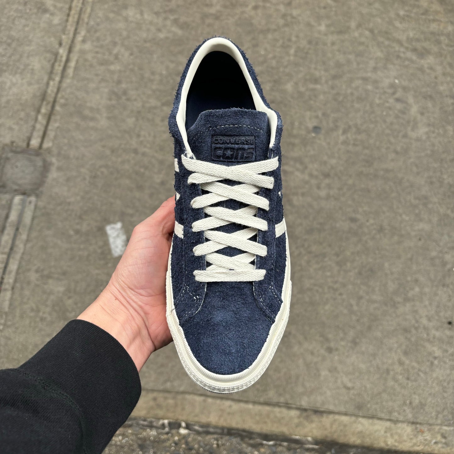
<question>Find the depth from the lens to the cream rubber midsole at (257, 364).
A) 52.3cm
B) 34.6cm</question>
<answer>B</answer>
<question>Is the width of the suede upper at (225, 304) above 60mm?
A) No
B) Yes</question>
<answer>B</answer>
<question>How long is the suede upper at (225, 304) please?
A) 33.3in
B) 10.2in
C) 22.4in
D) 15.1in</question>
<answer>B</answer>
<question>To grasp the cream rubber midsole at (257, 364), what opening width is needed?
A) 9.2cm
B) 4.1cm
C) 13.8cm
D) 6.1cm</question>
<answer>A</answer>
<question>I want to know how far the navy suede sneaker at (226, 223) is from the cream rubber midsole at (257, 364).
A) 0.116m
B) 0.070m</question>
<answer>A</answer>
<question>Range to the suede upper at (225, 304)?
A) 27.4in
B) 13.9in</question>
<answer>B</answer>
